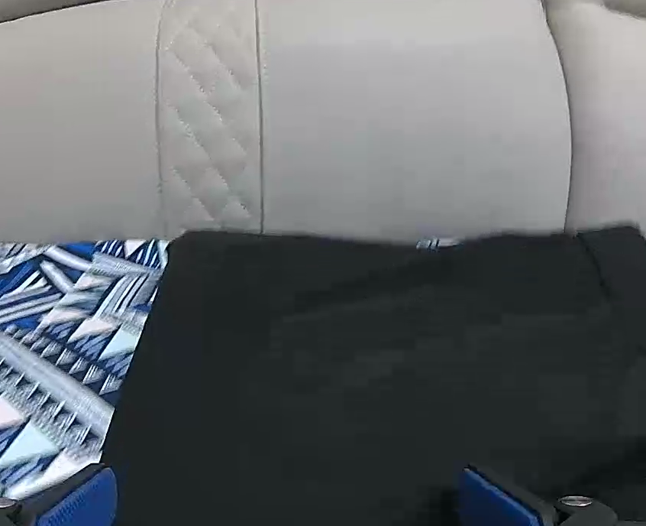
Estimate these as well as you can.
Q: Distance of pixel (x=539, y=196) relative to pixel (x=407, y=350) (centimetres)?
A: 31.0 centimetres
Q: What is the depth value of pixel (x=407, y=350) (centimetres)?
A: 25.3 centimetres
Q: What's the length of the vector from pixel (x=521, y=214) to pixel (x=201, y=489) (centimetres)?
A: 40.4 centimetres
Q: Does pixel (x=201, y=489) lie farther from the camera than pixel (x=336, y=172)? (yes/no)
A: no
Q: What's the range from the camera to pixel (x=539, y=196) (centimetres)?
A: 49.8 centimetres
